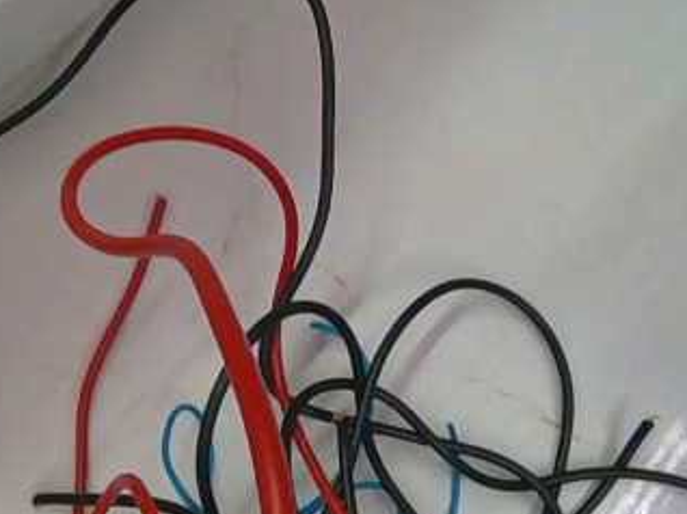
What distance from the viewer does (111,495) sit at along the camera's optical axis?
0.23 meters

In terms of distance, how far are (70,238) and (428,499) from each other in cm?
12.6

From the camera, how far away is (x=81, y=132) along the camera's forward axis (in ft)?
0.80

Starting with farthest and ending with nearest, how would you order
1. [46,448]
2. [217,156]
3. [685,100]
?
[685,100], [217,156], [46,448]

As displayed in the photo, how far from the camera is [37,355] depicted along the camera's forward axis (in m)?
0.23

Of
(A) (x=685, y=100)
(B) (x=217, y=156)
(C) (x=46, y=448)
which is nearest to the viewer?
(C) (x=46, y=448)

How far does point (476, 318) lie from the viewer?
254 mm

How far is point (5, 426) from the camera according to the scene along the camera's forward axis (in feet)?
0.74

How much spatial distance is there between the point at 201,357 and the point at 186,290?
2.0cm

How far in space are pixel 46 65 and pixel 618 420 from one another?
19.9 cm

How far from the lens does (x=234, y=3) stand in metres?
0.26

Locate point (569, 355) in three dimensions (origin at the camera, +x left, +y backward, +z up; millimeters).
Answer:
(-66, -256, -29)

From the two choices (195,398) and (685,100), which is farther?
(685,100)

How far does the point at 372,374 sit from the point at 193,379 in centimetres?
5.0

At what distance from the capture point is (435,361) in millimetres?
249

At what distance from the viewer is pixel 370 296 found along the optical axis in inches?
9.84

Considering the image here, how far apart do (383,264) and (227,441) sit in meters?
0.07

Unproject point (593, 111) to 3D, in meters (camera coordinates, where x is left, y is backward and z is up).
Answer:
(-0.078, -0.273, 0.046)

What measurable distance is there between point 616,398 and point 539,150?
0.257ft

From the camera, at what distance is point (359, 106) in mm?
261

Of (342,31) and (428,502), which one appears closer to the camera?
(428,502)

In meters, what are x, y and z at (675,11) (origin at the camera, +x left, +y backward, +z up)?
(-0.107, -0.284, 0.080)
